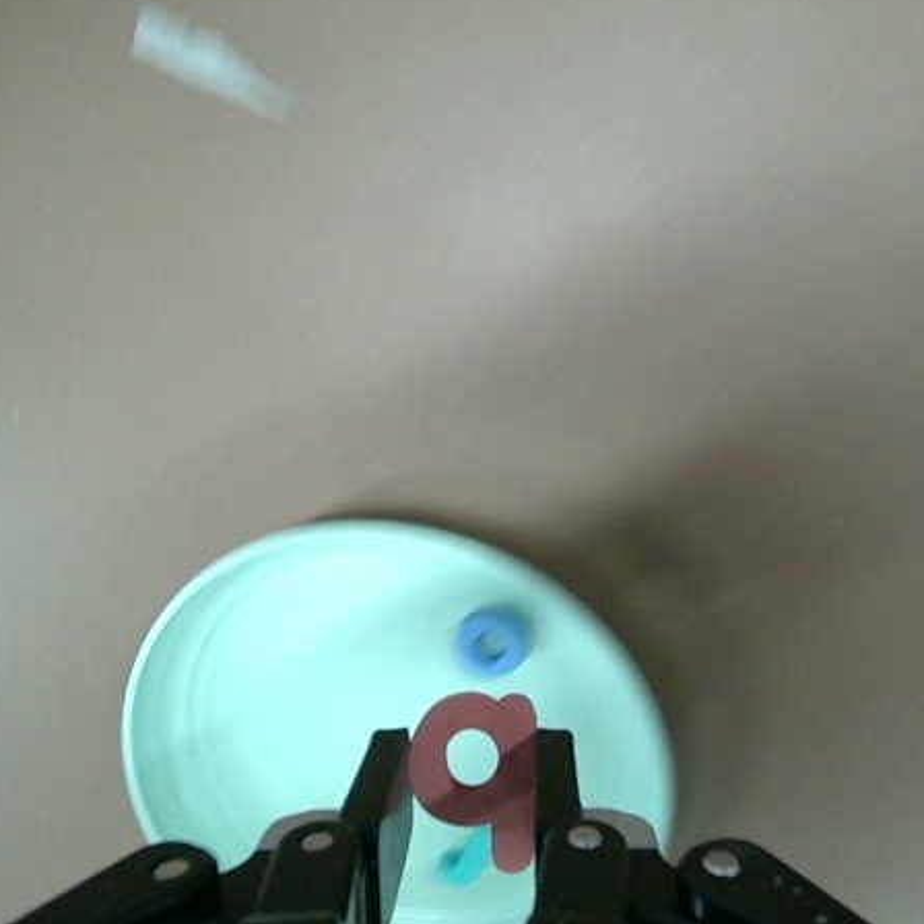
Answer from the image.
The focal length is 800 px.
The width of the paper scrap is 2 cm.
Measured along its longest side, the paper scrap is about 6 cm.
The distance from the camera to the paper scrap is 25 cm.
